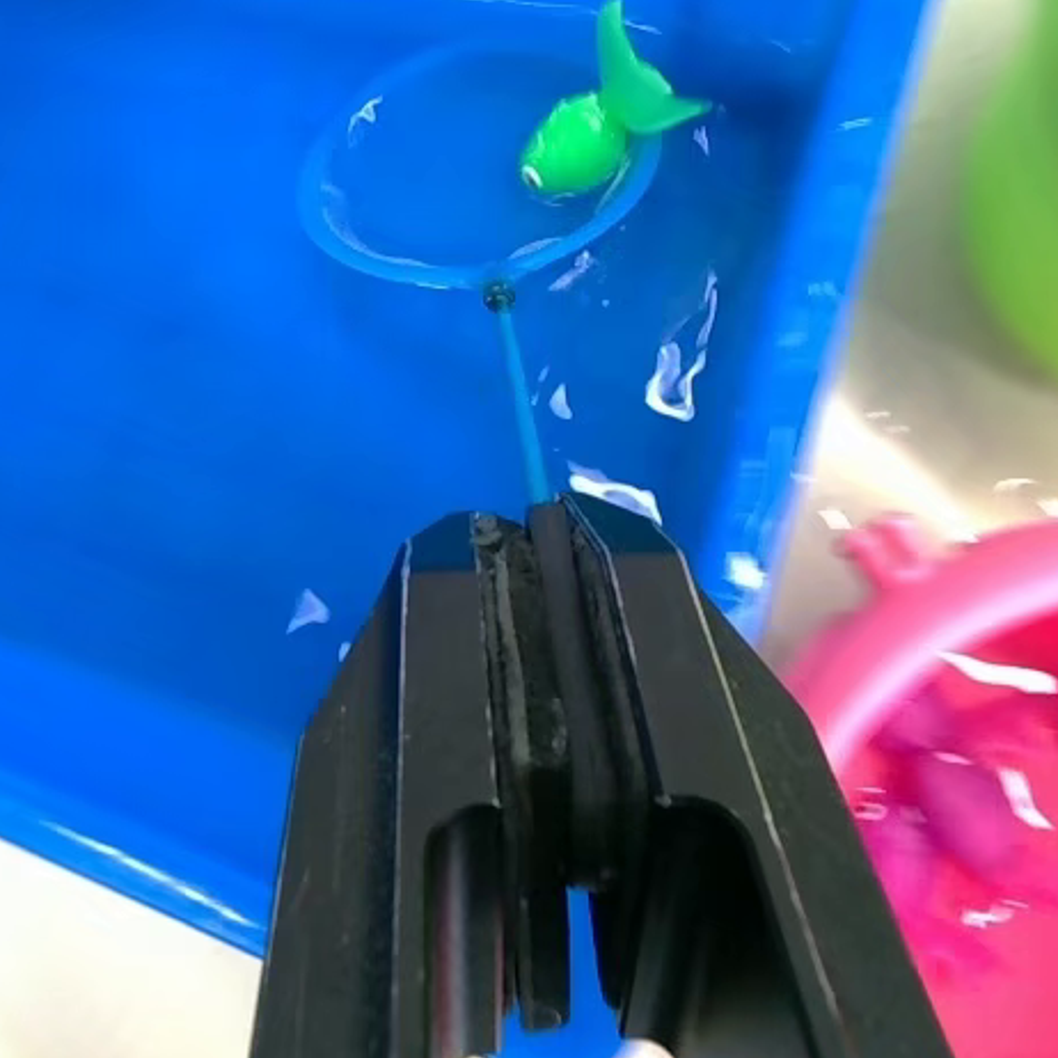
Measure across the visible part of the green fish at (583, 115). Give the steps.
Real size: about 3.1 cm
Opposite edges: (521, 168), (646, 64)
Apparent size = sqrt((646 - 521)^2 + (168 - 64)^2) = 163 px
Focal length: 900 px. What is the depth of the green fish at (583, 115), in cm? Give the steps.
Depth = focal length * real size / apparent size = 900 * 3.1 / 163 = 17.1 cm
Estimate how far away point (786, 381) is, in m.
0.121
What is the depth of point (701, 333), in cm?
18.0
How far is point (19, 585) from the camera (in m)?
0.195
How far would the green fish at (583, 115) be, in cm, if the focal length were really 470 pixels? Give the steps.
Depth = focal length * real size / apparent size = 470 * 3.1 / 163 = 8.9 cm
